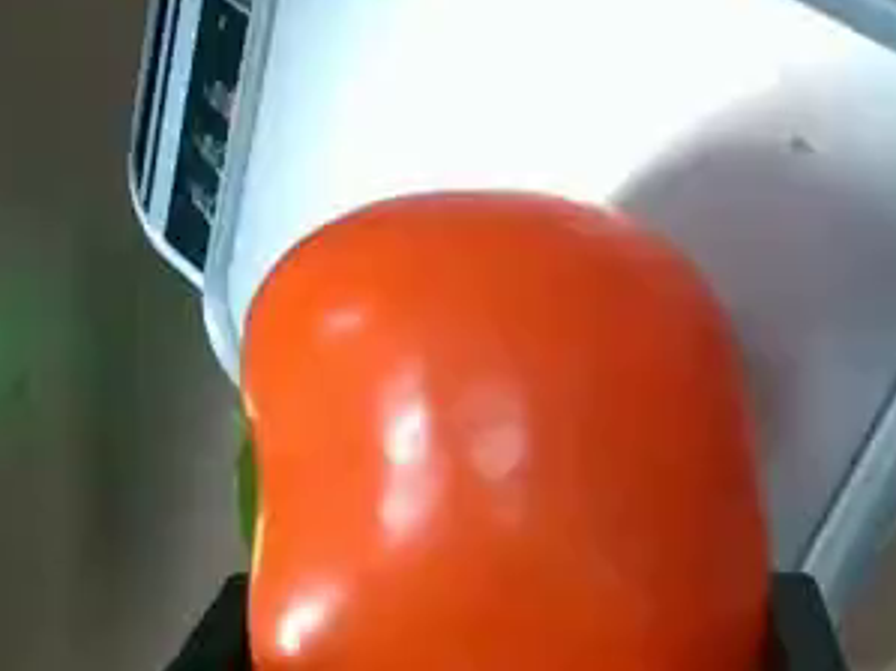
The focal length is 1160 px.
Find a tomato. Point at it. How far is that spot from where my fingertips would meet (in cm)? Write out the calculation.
Where the fingertips would meet: pixel (527, 612), depth ~ 15.6 cm
Tomato: pixel (510, 582), depth ~ 12.7 cm
Ahead = object depth - fingertip depth = 12.7 - 15.6 = -2.9 cm
Right of the fingertips ~ 0.0 cm
Down from the fingertips ~ -1.3 cm
Total distance = sqrt(ahead**2 + right**2 + down**2) = sqrt((-2.9)**2 + 0.0**2 + (-1.3)**2) = 3.2 cm
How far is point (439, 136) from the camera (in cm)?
21.2
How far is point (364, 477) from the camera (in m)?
0.13
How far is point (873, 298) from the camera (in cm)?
17.3
